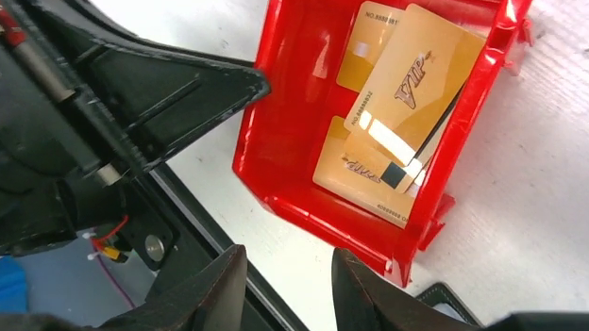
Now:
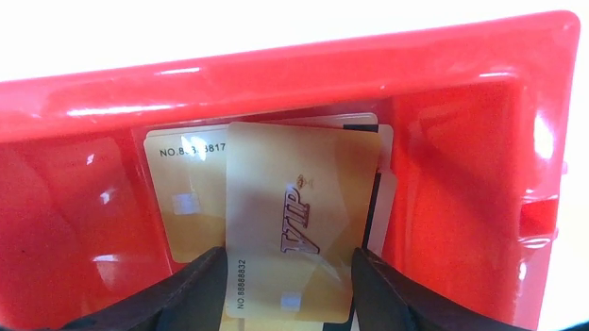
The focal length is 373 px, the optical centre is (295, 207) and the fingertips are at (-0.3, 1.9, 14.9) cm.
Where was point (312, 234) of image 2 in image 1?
[417, 94]
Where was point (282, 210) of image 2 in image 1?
[408, 69]
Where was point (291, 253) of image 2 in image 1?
[399, 101]
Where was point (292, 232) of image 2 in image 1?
[406, 86]
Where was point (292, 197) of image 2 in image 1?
[418, 63]
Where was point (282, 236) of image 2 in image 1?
[400, 86]
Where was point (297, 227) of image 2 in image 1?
[411, 85]
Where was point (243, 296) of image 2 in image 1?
[358, 116]
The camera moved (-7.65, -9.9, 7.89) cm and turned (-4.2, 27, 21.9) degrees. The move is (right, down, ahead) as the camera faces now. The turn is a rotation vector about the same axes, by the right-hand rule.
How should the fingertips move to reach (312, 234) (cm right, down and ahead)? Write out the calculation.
Same point in image 1: (417, 94)
Lens distortion: small
Without the rotation = (417, 94) rotated by (4.2, -27, -21.9) degrees = (185, 61)
Shift in y = 61 − 234 = -173 px
Pixels from centre = 61 − 207 = -146 px
Depth = (focal length × move down − pixels from centre × move ahead) / shift = (373 × (-9.9) − (-146) × 7.89) / (-173) = (-3692.7 − (-1151.94)) / (-173) = -2540.76 / (-173) = 14.7 cm
Right of the camera = (x − centre x) × depth / focal length = (312 − 295) × 14.7 / 373 = 0.7 cm
Down from the camera = (y − centre y) × depth / focal length = (234 − 207) × 14.7 / 373 = 1.1 cm
Offset = (right, down, depth) − fingertips = (0.7, 1.1, 14.7) − (-0.3, 1.9, 14.9) = (1.0, -0.8, -0.2) cm
Between the fingers? yes
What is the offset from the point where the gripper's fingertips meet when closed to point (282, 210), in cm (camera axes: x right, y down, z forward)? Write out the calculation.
Same point in image 1: (408, 69)
Lens distortion: small
Without the rotation = (408, 69) rotated by (4.2, -27, -21.9) degrees = (166, 37)
Shift in y = 37 − 210 = -173 px
Pixels from centre = 37 − 207 = -170 px
Depth = (focal length × move down − pixels from centre × move ahead) / shift = (373 × (-9.9) − (-170) × 7.89) / (-173) = (-3692.7 − (-1341.3)) / (-173) = -2351.4 / (-173) = 13.6 cm
Right of the camera = (x − centre x) × depth / focal length = (282 − 295) × 13.6 / 373 = -0.5 cm
Down from the camera = (y − centre y) × depth / focal length = (210 − 207) × 13.6 / 373 = 0.1 cm
Offset = (right, down, depth) − fingertips = (-0.5, 0.1, 13.6) − (-0.3, 1.9, 14.9) = (-0.2, -1.8, -1.3) cm
Between the fingers? no
